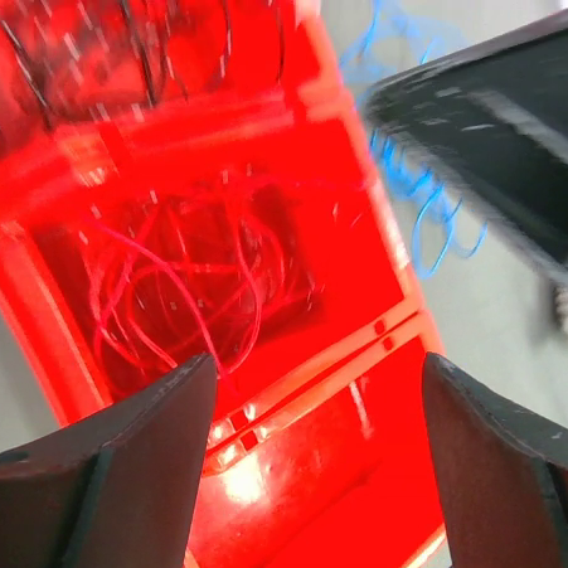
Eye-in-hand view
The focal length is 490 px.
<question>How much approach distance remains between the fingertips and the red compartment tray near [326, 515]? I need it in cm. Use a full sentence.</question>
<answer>The forward distance from the fingertips along the approach axis to the red compartment tray near [326, 515] is 1.6 centimetres.</answer>
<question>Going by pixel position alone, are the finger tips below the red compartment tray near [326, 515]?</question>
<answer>No.</answer>
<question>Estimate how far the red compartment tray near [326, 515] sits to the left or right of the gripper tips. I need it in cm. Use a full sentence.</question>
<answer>The off-center distance of the red compartment tray near [326, 515] from the gripper centerline is 0.8 centimetres to the right.</answer>
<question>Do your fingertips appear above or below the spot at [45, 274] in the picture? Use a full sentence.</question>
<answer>The fingertips appear below the spot at [45, 274] in the picture.</answer>
